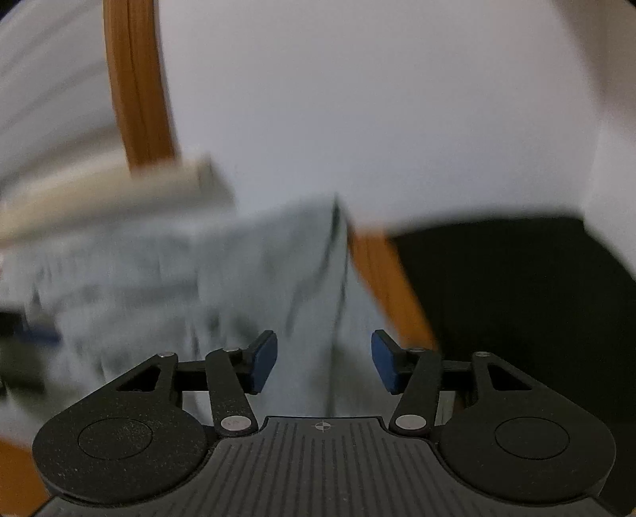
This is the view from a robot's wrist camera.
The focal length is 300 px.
Q: Please tell me whether point (90,386) or point (220,368) is farther from the camera.
A: point (90,386)
Q: Along the viewing direction, how far away is point (394,70), in inches? Roughly is fine.
A: 10
Q: need distance point (507,161) to point (394,70)
[inches] Roughly is fine.
A: 7
Q: Find the depth of point (355,248). [inches] Roughly is fine.
A: 12
Q: What's the distance to point (367,380) from the camera position, in inches? Roughly is fine.
A: 8
Q: What's the range from the camera to point (507,161), in inches? Roughly is fine.
A: 12
Q: What's the range from the camera to point (357,193), in inches? Roughly is fine.
A: 13
Q: distance point (220,368) and point (90,386)
[inches] Roughly is fine.
A: 8
